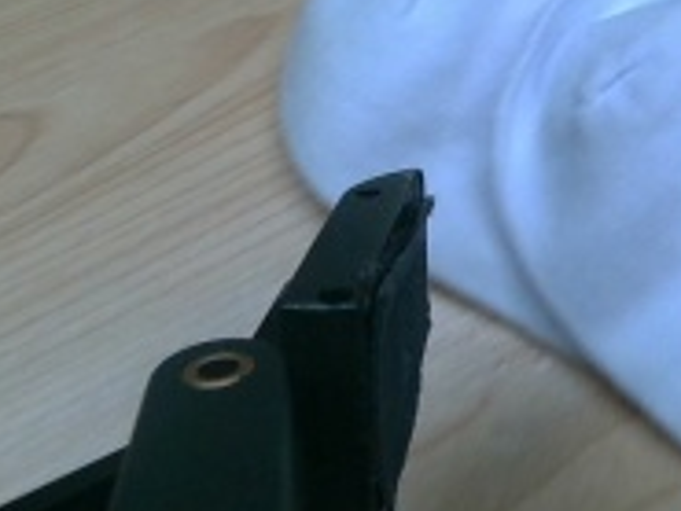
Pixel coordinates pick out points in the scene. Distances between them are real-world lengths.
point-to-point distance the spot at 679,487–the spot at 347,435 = 7.8 centimetres.
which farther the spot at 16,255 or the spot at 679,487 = The spot at 16,255.
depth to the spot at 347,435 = 7.4 centimetres.
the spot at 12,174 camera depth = 16.7 centimetres.
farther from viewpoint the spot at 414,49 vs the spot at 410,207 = The spot at 414,49.
